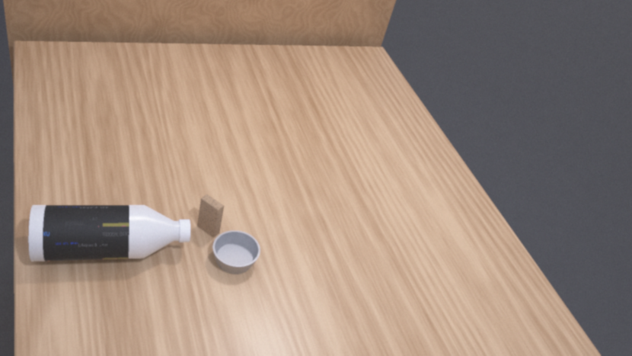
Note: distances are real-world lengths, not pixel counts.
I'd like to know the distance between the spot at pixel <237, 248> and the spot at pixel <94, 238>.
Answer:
19.1 cm
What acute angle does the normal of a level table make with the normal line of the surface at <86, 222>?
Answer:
21°
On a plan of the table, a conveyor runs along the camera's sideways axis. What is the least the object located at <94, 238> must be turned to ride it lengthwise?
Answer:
13°
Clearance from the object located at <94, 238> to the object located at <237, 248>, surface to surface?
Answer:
3.1 cm
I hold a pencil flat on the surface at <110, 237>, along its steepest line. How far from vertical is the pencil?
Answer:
37°
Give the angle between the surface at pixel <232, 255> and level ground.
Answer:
0°
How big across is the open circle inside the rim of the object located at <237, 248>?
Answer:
5.9 cm
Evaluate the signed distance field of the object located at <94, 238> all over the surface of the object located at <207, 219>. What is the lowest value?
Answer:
2.8 cm
